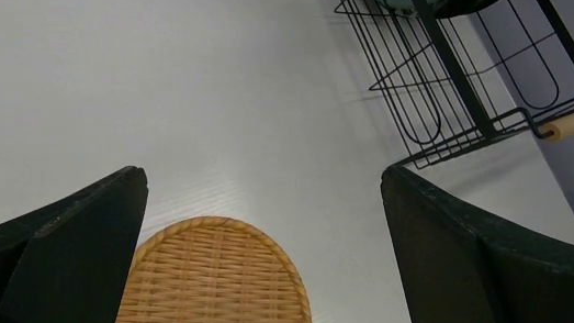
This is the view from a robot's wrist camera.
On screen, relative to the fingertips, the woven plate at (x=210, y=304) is lower.
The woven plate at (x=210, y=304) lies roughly 0.244 m from the fingertips.
